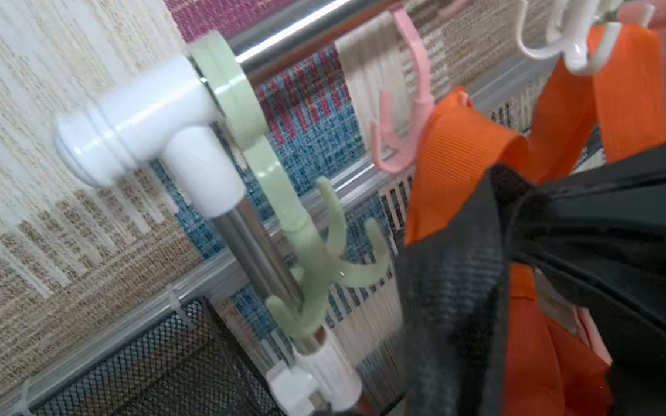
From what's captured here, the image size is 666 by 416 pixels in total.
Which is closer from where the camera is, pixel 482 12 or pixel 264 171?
pixel 264 171

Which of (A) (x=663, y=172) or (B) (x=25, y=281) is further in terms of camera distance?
(B) (x=25, y=281)

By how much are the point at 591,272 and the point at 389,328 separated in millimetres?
490

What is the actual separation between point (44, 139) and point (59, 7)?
86mm

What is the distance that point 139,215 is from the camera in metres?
0.342

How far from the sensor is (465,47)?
48.3cm

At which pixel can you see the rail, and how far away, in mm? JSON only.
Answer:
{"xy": [342, 9], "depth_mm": 160}

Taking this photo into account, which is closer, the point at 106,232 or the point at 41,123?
the point at 41,123

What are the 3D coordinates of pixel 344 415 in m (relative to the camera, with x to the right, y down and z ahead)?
(0.003, 0.043, 0.088)

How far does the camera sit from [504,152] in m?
0.191

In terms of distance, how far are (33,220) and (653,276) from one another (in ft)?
1.214

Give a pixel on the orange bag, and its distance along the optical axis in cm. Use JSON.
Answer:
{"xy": [465, 143], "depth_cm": 19.8}

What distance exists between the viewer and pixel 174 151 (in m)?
0.147

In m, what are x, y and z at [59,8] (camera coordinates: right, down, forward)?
(-0.182, -0.125, 0.267)

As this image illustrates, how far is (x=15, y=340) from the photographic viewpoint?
0.321 metres

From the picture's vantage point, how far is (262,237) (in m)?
0.180

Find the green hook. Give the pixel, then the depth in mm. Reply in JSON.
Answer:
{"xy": [319, 259], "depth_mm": 195}

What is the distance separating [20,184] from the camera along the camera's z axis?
11.37 inches

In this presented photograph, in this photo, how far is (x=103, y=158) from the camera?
5.18 inches

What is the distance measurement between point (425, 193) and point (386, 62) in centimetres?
25.2

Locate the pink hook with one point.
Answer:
(424,88)
